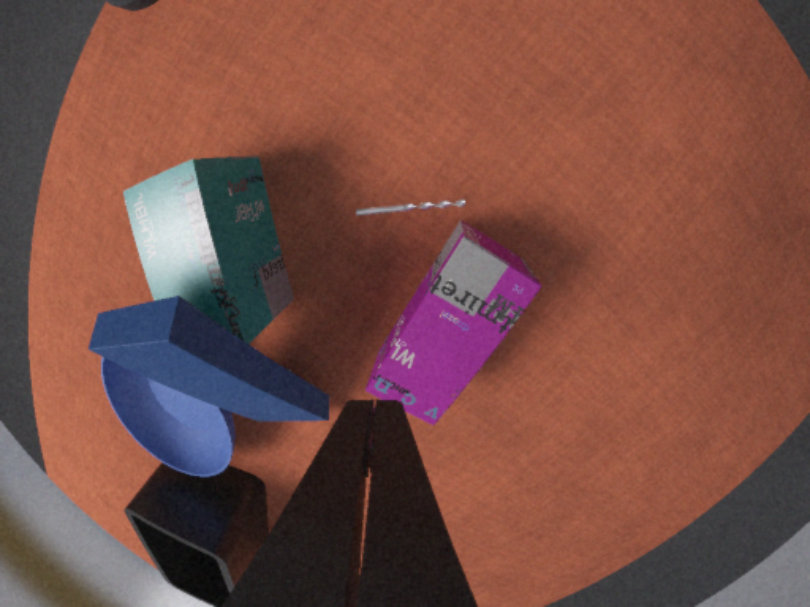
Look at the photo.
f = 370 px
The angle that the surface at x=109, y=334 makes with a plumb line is 41°.
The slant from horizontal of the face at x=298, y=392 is 90°.
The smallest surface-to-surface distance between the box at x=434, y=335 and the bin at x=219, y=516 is 194 millimetres.
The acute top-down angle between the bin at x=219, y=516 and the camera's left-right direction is 77°.
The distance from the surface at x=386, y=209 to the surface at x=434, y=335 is 75 millimetres.
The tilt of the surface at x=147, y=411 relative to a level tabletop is 44°.
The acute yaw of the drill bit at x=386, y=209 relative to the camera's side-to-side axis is 6°.
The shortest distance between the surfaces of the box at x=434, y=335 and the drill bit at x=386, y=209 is 7 millimetres.
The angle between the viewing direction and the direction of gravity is 23°.
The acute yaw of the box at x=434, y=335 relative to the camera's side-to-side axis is 61°.
